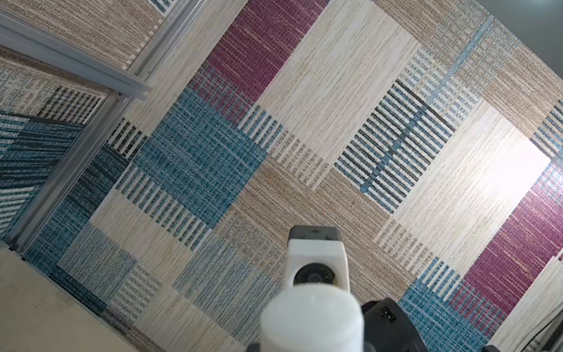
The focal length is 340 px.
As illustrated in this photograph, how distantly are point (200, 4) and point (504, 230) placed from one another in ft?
2.525

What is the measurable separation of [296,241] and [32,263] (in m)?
0.785

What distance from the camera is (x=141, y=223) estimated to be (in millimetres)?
737

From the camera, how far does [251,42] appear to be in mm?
698

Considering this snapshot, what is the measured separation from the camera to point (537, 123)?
662mm

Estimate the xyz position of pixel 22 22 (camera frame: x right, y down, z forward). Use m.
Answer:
(-0.277, -0.155, 0.389)

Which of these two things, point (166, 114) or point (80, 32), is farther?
point (166, 114)

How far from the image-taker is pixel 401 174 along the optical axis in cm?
68.8

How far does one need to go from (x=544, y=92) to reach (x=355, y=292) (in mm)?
560

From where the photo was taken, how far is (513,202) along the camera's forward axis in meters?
0.678

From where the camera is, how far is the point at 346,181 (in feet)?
2.289

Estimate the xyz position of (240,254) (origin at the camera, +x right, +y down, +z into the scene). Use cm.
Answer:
(-8.5, 15.4, 72.5)

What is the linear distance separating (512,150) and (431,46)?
0.873 feet

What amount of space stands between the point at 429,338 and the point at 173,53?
77.7cm

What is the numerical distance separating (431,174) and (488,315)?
12.43 inches

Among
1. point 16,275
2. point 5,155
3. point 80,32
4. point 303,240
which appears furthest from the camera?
point 16,275

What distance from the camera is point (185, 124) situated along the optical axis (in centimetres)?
71.8

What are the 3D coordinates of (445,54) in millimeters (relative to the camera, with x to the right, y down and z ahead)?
(339, -234, 666)

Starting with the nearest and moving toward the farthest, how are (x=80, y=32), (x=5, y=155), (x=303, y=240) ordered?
(x=303, y=240) → (x=80, y=32) → (x=5, y=155)

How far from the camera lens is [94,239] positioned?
746mm

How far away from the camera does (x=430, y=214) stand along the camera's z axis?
2.262ft

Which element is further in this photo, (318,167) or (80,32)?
(318,167)

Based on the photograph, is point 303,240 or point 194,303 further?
point 194,303
